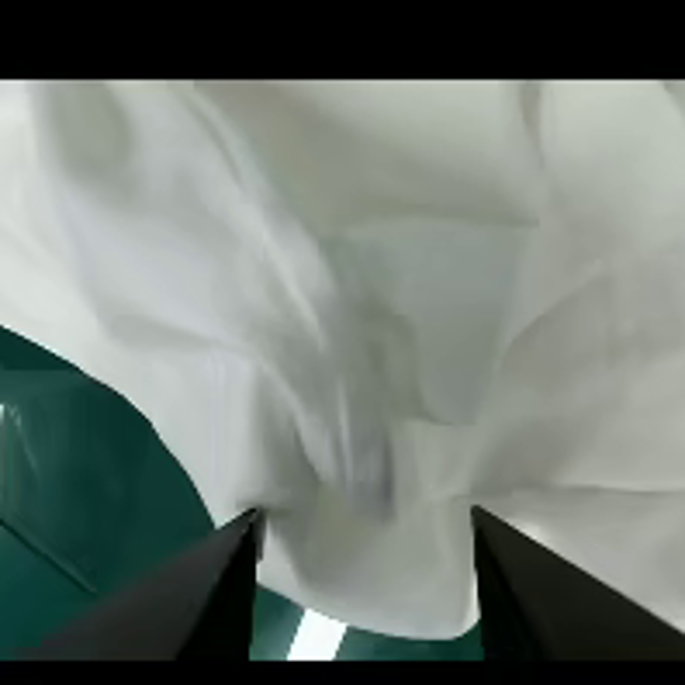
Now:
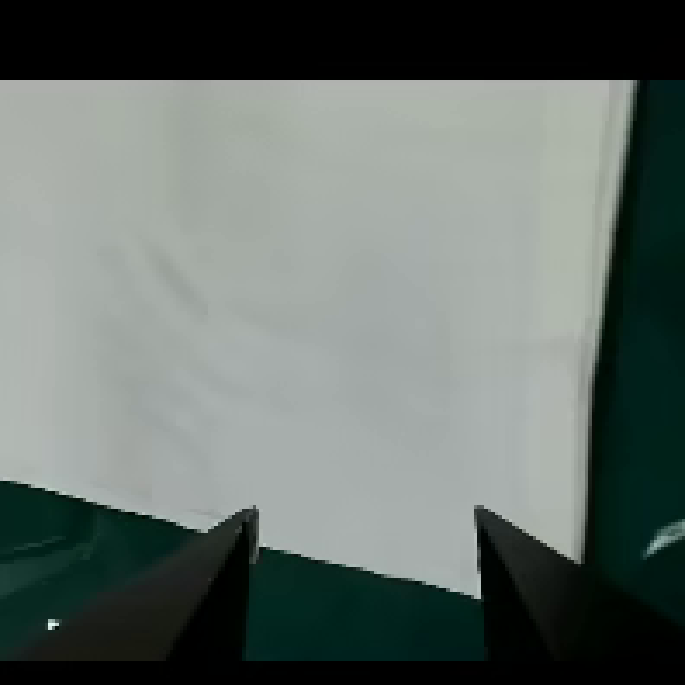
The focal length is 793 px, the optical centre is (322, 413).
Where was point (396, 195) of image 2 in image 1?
out of view
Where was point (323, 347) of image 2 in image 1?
out of view
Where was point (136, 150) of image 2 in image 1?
out of view
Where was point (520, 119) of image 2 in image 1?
out of view
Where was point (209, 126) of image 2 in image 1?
out of view
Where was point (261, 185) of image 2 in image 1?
out of view
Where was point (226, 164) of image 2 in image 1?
out of view
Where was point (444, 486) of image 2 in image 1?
out of view
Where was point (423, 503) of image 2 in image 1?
out of view
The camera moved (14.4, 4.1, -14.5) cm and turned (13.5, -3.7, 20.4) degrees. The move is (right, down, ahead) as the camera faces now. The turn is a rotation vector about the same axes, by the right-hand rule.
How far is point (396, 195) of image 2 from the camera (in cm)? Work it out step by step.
Match in image 1: out of view, so can't triangulate
Estimated depth ~ 31.0 cm
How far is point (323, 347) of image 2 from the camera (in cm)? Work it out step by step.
Match in image 1: out of view, so can't triangulate
Estimated depth ~ 34.4 cm
